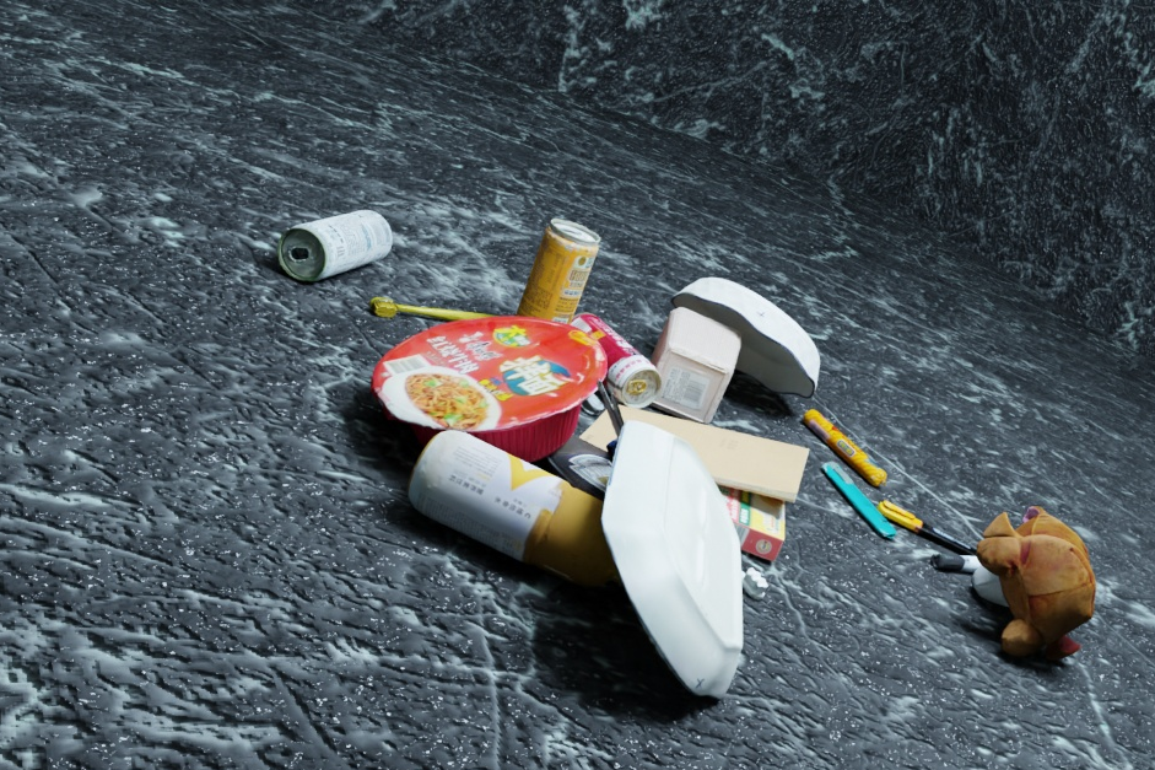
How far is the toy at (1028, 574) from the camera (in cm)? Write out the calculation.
Edges: (1033, 506), (1033, 656)
Actual size ≈ 14.4 cm
Size in the image = 656 - 506 = 150 px
Focal length ≈ 1130 px
Depth = focal length · actual size / size in the image = 1130 · 14.4 / 150 = 108.5 cm
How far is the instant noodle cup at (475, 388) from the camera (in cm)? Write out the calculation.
Edges: (378, 361), (585, 399)
Actual size ≈ 17.6 cm
Size in the image = √((585 - 378)² + (399 - 361)²) = 210 px
Depth = focal length · actual size / size in the image = 1130 · 17.6 / 210 = 94.7 cm
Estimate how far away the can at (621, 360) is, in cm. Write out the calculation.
Edges: (586, 313), (644, 407)
Actual size ≈ 12.0 cm
Size in the image = √((644 - 586)² + (407 - 313)²) = 110 px
Depth = focal length · actual size / size in the image = 1130 · 12.0 / 110 = 123.3 cm
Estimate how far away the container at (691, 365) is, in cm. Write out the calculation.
Edges: (711, 318), (673, 414)
Actual size ≈ 11.4 cm
Size in the image = √((711 - 673)² + (414 - 318)²) = 103 px
Depth = focal length · actual size / size in the image = 1130 · 11.4 / 103 = 125.1 cm
